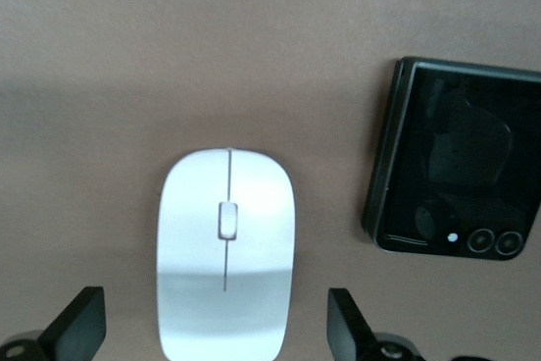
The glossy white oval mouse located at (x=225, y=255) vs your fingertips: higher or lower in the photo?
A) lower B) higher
B
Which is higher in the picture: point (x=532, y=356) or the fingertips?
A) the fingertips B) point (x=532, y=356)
A
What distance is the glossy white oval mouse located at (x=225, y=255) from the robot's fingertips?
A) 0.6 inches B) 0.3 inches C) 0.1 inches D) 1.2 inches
D
